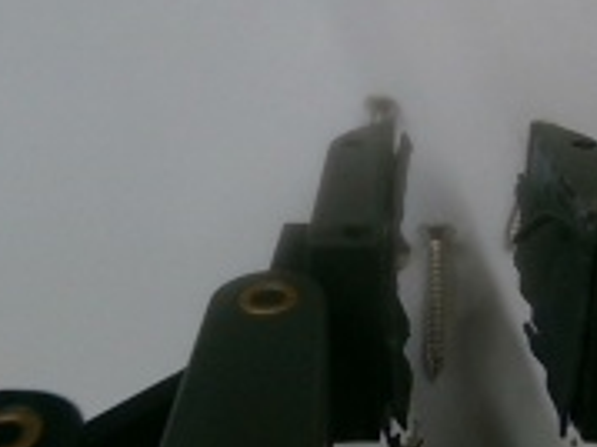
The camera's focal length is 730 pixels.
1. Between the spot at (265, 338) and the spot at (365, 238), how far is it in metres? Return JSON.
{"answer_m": 0.017}
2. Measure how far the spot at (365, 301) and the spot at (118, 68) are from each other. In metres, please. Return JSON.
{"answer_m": 0.098}
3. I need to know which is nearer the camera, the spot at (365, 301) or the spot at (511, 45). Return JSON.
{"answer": "spot at (365, 301)"}
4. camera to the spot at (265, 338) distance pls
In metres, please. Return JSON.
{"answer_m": 0.068}
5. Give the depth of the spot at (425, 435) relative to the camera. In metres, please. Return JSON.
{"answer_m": 0.112}
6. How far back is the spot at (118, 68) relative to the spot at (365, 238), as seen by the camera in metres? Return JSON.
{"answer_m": 0.077}
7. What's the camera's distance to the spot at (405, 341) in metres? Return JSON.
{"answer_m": 0.116}
